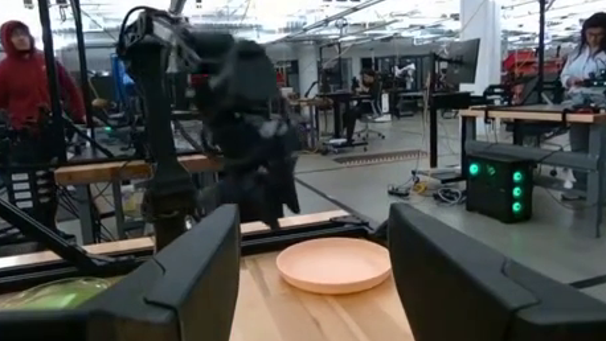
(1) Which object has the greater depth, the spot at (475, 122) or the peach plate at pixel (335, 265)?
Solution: The spot at (475, 122)
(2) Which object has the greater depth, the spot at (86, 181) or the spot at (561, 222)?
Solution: The spot at (561, 222)
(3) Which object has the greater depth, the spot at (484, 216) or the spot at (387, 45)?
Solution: The spot at (387, 45)
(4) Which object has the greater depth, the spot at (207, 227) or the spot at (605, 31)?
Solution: The spot at (605, 31)
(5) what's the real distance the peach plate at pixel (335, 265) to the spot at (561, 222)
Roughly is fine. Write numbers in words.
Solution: Three hundred two centimetres
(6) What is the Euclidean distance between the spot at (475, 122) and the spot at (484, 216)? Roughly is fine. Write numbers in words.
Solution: Eighty-eight centimetres
